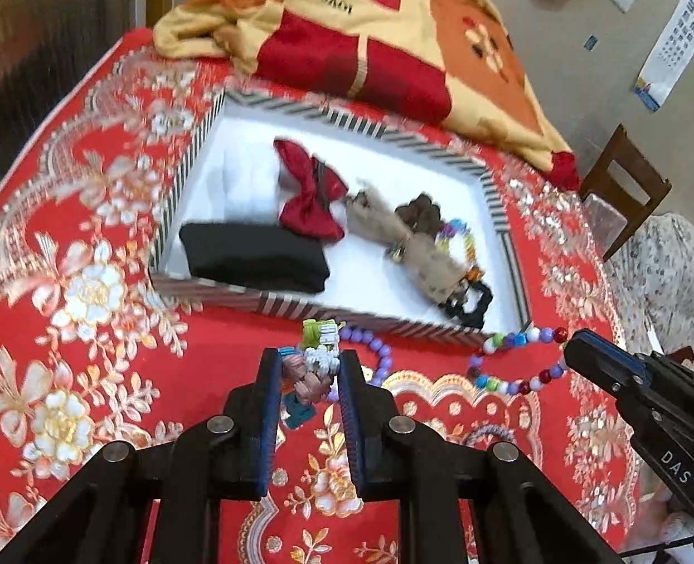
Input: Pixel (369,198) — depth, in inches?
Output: About 11.4 inches.
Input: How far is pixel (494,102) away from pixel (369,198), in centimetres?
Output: About 37.4 centimetres.
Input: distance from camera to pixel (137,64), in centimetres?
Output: About 33.5 centimetres.
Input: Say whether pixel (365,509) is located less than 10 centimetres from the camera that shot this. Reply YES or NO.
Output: NO.
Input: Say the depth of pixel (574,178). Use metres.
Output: About 0.522 metres.
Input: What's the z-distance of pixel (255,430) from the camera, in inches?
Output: About 3.1 inches.
